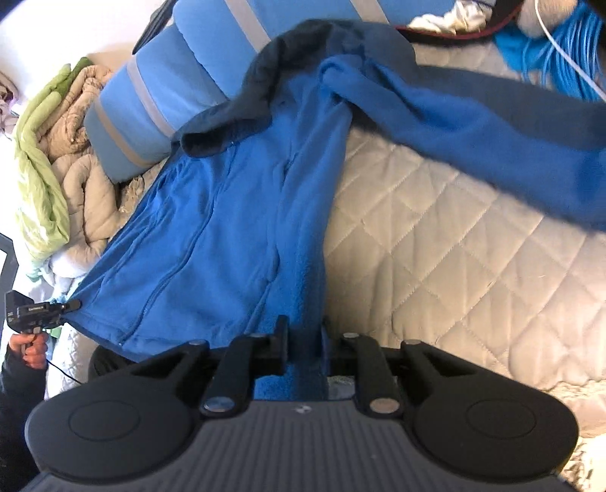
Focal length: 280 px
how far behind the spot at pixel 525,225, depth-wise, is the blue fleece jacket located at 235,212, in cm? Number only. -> 20.7
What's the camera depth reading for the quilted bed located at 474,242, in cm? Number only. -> 21.5
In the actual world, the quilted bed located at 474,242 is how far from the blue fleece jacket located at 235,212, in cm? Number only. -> 31.2
